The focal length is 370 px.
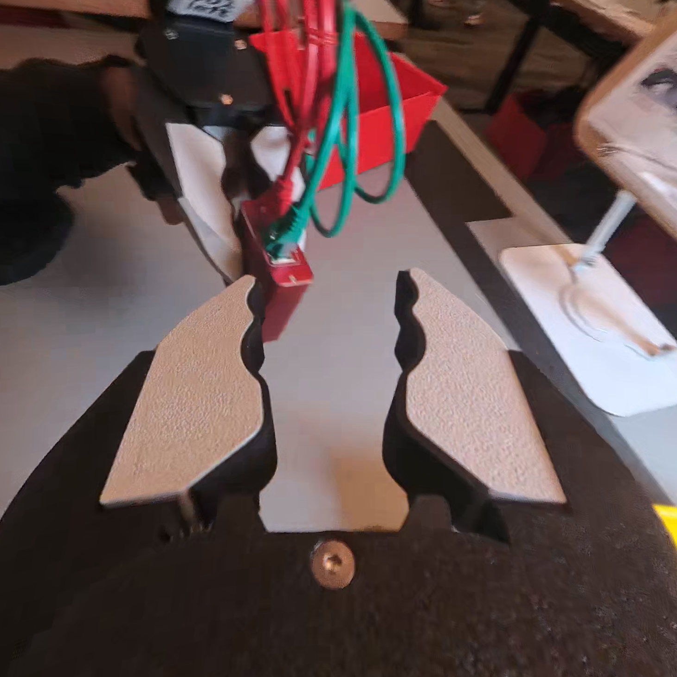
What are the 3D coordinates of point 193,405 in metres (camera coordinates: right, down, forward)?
(-0.030, 0.013, 0.079)

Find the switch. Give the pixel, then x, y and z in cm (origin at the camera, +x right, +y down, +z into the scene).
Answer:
(281,295), at (-3.0, -2.3, 18.7)

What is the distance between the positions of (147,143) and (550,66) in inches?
158.33

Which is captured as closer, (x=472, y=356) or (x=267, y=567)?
(x=267, y=567)

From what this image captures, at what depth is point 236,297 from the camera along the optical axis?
111 millimetres

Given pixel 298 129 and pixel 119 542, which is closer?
pixel 119 542

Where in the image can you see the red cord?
(307, 2)

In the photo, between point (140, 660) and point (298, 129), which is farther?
point (298, 129)

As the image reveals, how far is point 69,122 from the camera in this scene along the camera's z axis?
261 mm

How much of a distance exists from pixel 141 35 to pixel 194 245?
22.7 centimetres

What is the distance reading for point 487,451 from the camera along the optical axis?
2.80 inches

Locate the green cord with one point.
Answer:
[351,127]

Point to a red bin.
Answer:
[383,117]

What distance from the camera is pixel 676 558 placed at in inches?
2.28

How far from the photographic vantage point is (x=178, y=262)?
0.375 m

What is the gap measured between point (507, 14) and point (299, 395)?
200.39 inches

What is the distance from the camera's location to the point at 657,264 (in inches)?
57.59

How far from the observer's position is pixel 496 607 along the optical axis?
5.0 centimetres

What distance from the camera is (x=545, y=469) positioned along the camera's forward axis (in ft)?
0.225

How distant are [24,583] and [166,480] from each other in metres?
0.020

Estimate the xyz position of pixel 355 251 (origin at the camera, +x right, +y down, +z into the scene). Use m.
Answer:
(0.018, -0.107, 0.434)
